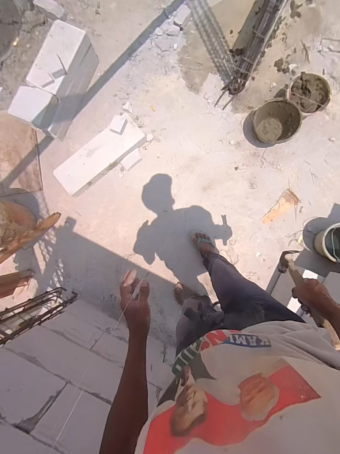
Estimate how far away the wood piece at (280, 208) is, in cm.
140.8
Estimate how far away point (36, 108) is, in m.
1.214
